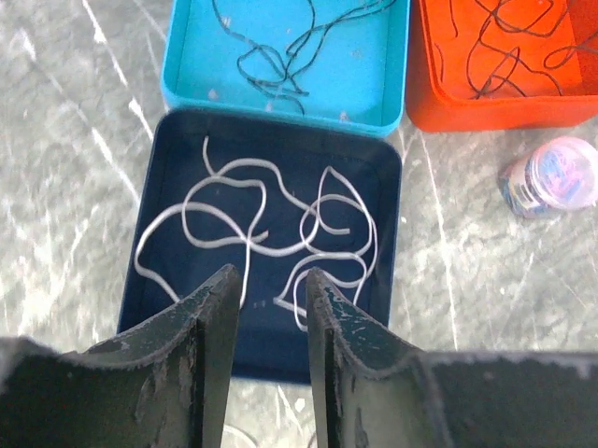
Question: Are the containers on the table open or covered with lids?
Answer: They are open, with no lids on them.

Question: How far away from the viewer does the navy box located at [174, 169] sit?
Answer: I'd estimate 33.4 cm.

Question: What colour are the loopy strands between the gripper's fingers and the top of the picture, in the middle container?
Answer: They are a pale whitish grey.

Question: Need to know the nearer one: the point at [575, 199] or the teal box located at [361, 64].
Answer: The point at [575, 199], it seems.

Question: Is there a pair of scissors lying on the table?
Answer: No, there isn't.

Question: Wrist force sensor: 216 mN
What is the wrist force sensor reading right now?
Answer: 216 mN

